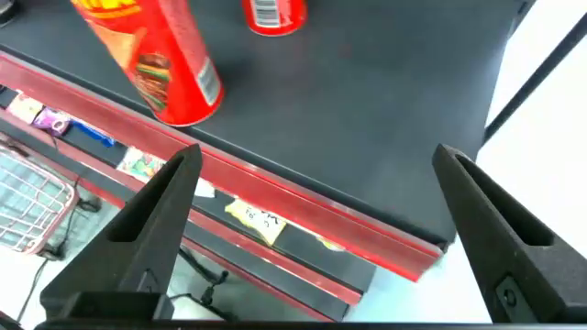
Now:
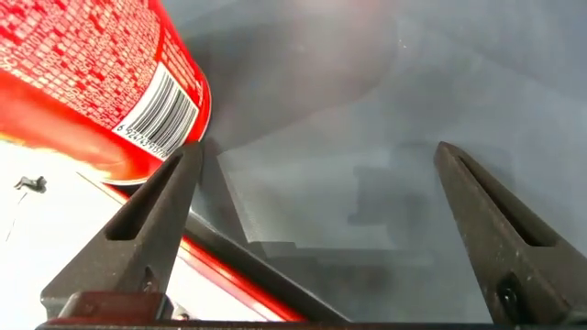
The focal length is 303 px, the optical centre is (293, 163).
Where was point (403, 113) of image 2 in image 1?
[309, 81]
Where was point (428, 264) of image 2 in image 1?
[323, 137]
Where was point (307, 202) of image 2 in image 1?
[265, 120]
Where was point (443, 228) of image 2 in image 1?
[330, 123]
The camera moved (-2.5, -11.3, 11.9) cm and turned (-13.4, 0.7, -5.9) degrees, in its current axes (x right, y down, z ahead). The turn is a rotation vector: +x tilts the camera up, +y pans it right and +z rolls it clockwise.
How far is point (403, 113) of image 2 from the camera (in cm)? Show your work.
In image 1: (309, 81)
Lens distortion: small
Corrected for the turn = (309, 81) rotated by (13.4, -0.7, 5.9) degrees = (320, 1)
Parallax in y = 1 - 113 = -112 px
Pixels from centre = 1 - 163 = -162 px
Depth = (focal length · move down - pixels from centre · move ahead) / parallax = (303 · (-11.3) - (-162) · 11.9) / (-112) = (-3423.9 - (-1927.8)) / (-112) = -1496.1 / (-112) = 13.4 cm
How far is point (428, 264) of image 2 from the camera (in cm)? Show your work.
In image 1: (323, 137)
Lens distortion: small
Corrected for the turn = (323, 137) rotated by (13.4, -0.7, 5.9) degrees = (327, 66)
Parallax in y = 66 - 264 = -198 px
Pixels from centre = 66 - 163 = -97 px
Depth = (focal length · move down - pixels from centre · move ahead) / parallax = (303 · (-11.3) - (-97) · 11.9) / (-198) = (-3423.9 - (-1154.3)) / (-198) = -2269.6 / (-198) = 11.5 cm
